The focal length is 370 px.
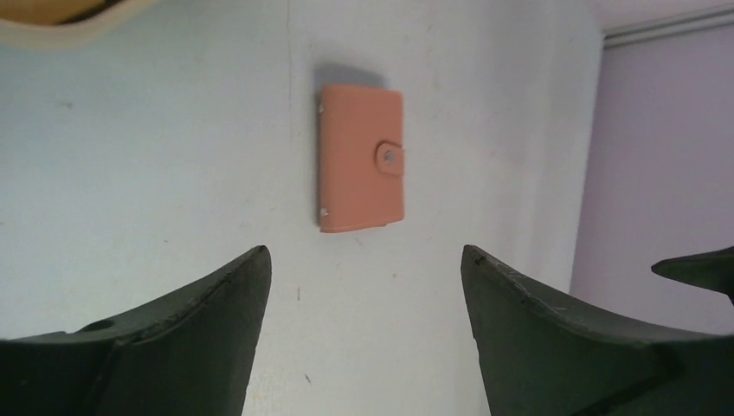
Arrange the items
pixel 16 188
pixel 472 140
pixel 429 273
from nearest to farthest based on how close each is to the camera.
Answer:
pixel 16 188, pixel 429 273, pixel 472 140

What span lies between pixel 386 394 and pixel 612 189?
63.7 cm

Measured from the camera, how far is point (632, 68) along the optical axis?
72.4 cm

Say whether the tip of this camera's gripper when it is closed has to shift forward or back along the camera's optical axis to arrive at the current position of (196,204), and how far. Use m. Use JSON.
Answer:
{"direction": "forward", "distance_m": 0.066}

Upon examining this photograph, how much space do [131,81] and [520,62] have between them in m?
0.45

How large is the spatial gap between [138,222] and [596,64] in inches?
31.61

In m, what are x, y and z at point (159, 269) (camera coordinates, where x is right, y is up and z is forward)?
(-0.116, -0.034, 0.205)

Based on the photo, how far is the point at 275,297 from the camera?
10.20 inches

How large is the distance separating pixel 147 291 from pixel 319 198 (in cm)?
12.1

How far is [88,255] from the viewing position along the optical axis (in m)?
0.18

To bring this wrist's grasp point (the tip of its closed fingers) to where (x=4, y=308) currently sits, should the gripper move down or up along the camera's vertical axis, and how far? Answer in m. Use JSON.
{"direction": "down", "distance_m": 0.026}

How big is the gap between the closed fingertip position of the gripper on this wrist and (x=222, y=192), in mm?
119

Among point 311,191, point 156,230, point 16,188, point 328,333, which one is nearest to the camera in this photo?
point 16,188

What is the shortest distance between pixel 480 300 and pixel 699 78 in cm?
80.7

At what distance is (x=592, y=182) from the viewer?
0.76 meters

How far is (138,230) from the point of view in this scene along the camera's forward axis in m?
0.20

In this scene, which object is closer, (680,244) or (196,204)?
(196,204)

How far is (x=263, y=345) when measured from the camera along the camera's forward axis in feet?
0.84

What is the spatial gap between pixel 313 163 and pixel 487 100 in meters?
0.26

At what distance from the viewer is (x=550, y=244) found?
0.62 metres

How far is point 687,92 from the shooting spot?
663mm

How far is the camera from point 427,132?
1.175 feet

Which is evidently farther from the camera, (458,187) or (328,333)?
(458,187)

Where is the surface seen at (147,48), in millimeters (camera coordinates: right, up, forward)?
(-115, 83, 191)

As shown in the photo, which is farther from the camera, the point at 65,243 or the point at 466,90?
the point at 466,90

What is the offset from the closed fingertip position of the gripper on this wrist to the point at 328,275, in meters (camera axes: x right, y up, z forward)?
(-0.030, -0.033, 0.141)

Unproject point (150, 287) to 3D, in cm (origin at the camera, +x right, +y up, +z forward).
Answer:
(-12.0, -4.3, 20.2)
